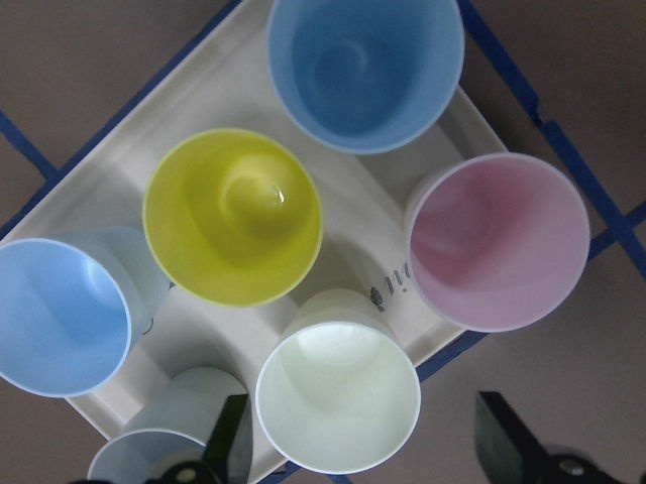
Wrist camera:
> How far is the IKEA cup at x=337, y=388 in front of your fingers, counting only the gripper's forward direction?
12.5 centimeters
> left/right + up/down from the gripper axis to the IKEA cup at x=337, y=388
left: 0.5 centimeters; down: 4.6 centimeters
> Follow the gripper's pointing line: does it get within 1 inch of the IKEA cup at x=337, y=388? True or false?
false
